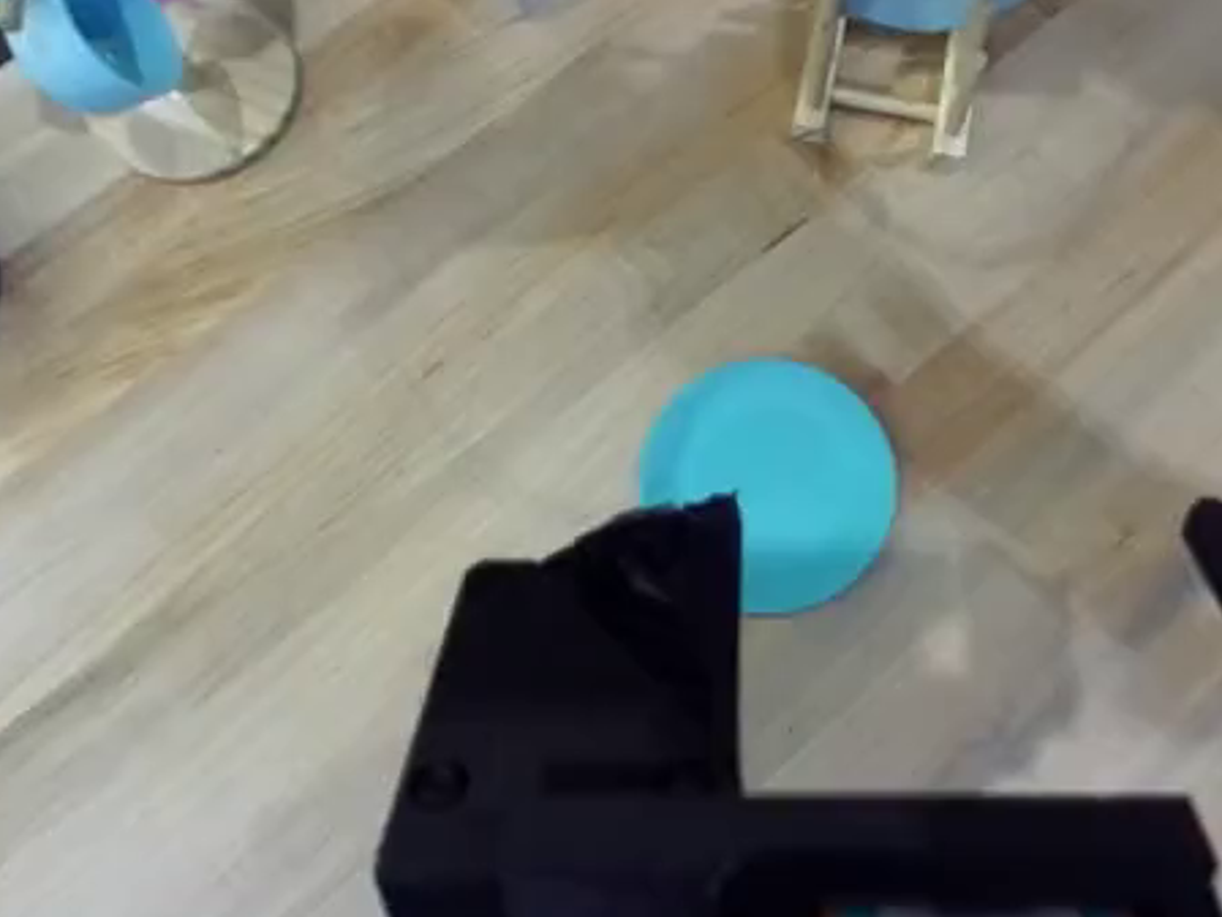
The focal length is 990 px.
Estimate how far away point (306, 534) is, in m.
0.441
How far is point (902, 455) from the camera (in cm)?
45.4
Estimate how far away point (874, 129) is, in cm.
48.9
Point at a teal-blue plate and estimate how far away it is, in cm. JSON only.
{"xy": [768, 482], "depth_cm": 44.5}
